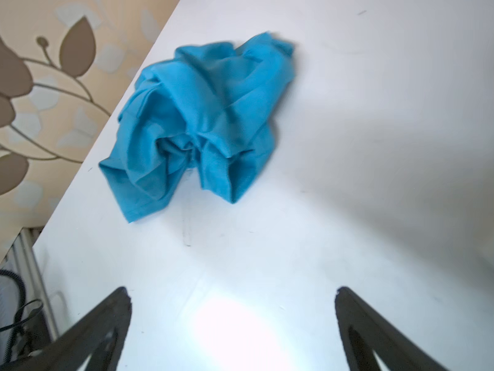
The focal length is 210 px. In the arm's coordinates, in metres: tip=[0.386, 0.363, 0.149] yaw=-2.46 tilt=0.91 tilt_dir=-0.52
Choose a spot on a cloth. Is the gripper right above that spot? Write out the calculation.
Cloth: at (194, 116)
Where the gripper would land: (287, 279)
Error right in the image ≈ -0.068 m
Error up in the image ≈ 0.154 m
Image right, in the arm's axes = (cos(yaw), sin(yaw)) = (cos(-2.46), sin(-2.46)) = (-0.777, -0.630)
Image up, in the arm's axes = (-sin(yaw), cos(yaw)) = (0.630, -0.777)
Move = error right × image right + error up × image up = -0.068 × (-0.777, -0.630) + 0.154 × (0.630, -0.777) = (0.150, -0.077) m
New position = tip + move = (0.386, 0.363) + (0.150, -0.077) = (0.536, 0.286) m
Length of the move = √(0.150² + (-0.077)²) = 0.169 m
Lined up (within 0.02 m)? 0.169 ≥ 0.02, so no
